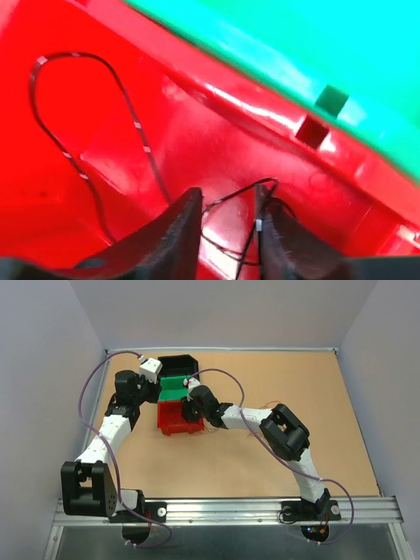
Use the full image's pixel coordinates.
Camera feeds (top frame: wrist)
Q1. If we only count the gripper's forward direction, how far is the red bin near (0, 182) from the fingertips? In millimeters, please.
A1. 14 millimeters

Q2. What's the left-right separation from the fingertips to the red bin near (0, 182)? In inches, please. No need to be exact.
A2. 4 inches to the left

